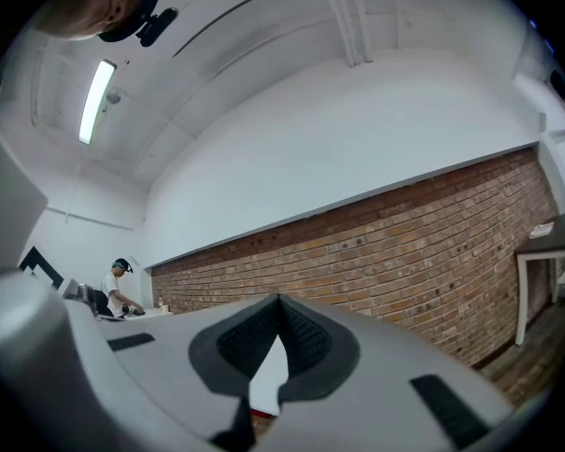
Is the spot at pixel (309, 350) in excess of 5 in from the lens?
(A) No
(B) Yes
(A) No
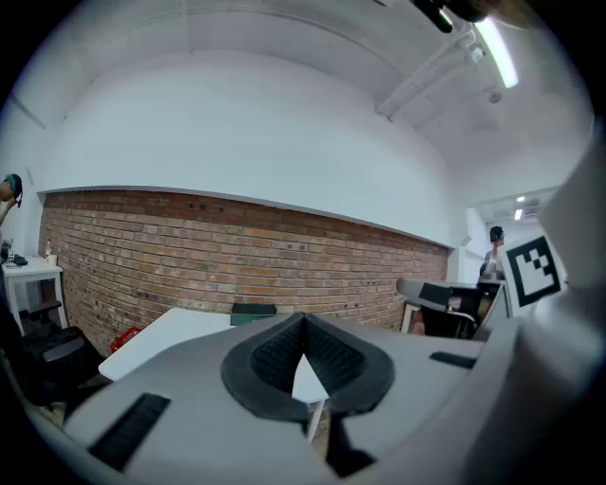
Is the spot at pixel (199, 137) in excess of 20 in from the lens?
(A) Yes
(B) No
(A) Yes
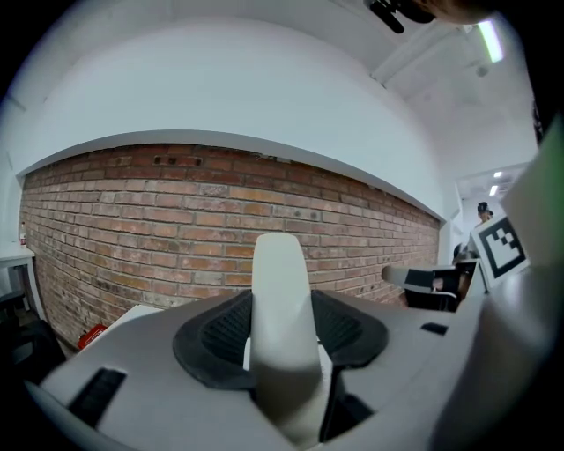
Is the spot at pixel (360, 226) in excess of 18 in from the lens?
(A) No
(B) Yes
(B) Yes
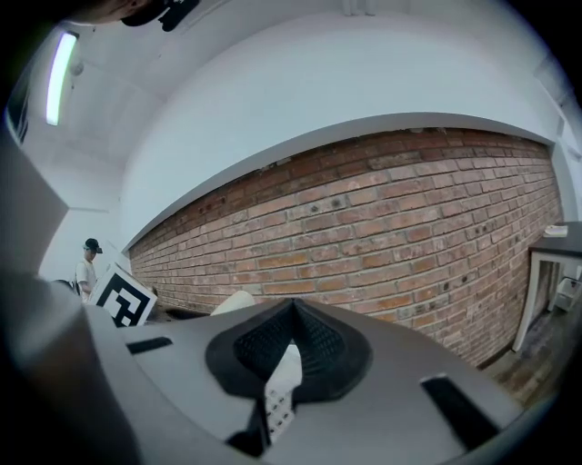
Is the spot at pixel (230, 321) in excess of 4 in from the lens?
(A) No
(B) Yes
(A) No
